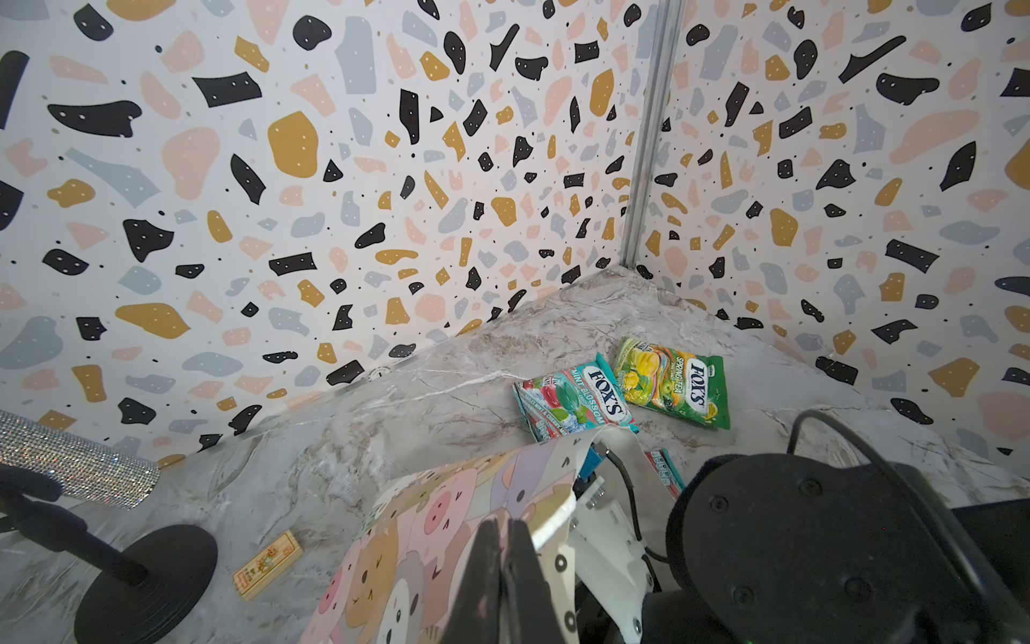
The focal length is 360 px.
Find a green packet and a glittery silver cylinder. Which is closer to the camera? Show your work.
Green packet: pixel (670, 381), depth ≈ 52.7 cm
Glittery silver cylinder: pixel (98, 475), depth ≈ 28.4 cm
Comparison: 28.4 < 52.7
Closer: glittery silver cylinder
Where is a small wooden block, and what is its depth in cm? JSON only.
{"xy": [277, 557], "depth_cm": 38.7}
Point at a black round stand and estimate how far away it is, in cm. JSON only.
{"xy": [126, 613], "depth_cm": 34.9}
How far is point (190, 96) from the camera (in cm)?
35.7
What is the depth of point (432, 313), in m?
0.65
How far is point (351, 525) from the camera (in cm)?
42.1
